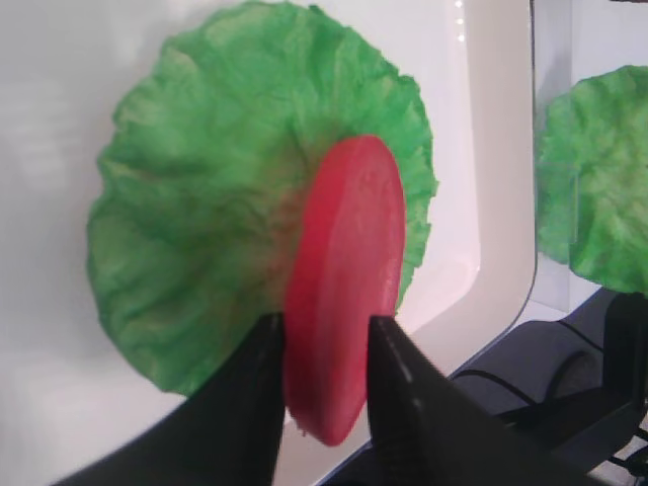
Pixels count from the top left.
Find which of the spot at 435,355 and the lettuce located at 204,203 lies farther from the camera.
spot at 435,355
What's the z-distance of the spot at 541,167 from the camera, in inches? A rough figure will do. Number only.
10
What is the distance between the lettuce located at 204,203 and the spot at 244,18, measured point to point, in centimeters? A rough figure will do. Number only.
5
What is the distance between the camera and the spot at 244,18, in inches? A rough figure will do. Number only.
5
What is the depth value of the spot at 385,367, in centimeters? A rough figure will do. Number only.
10
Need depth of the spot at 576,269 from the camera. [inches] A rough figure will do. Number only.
12
